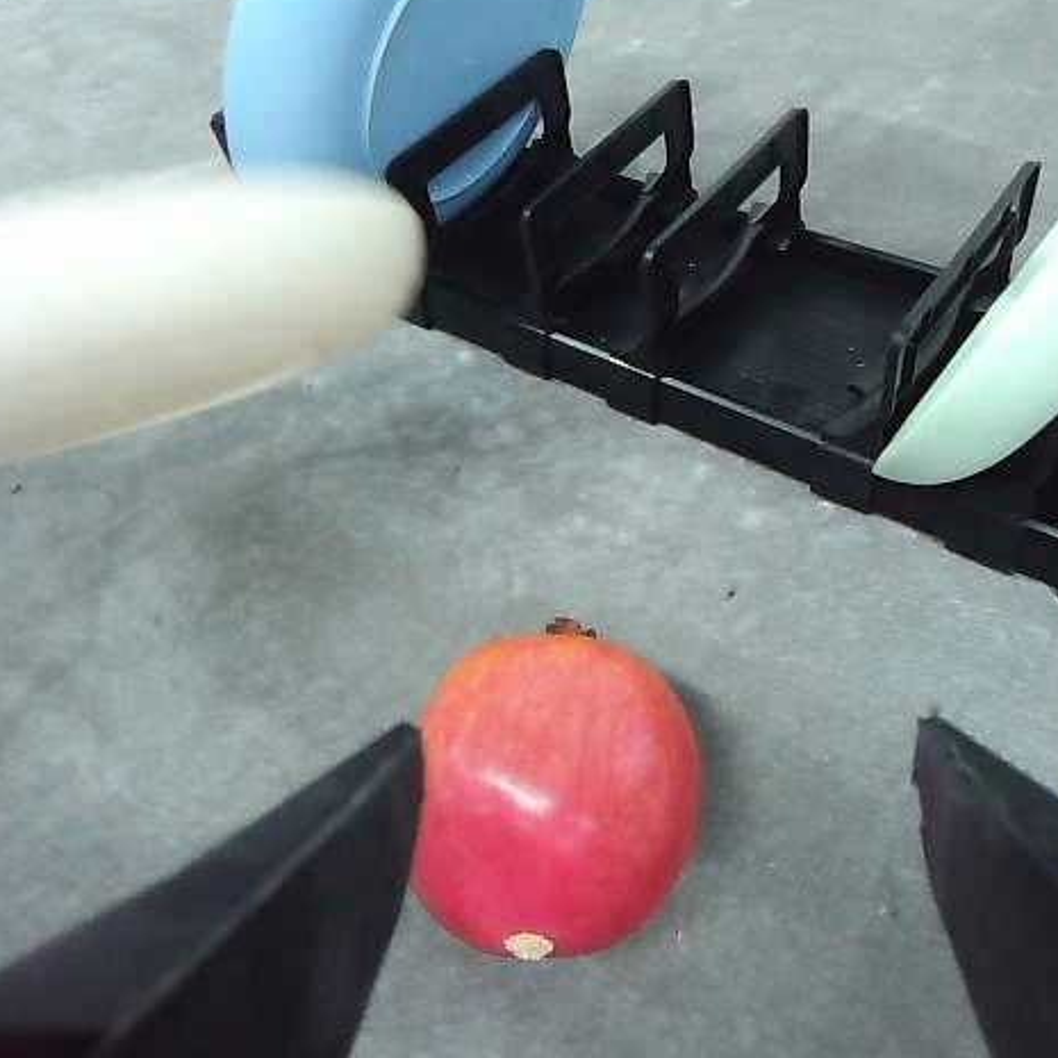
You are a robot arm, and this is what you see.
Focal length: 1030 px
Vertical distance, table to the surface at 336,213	11 cm.
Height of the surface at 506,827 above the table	6 cm.
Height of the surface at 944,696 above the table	0 cm.
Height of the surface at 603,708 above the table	7 cm.
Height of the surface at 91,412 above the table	10 cm.
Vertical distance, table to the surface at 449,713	6 cm.
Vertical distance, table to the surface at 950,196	0 cm.
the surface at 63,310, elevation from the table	13 cm.
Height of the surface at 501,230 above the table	2 cm.
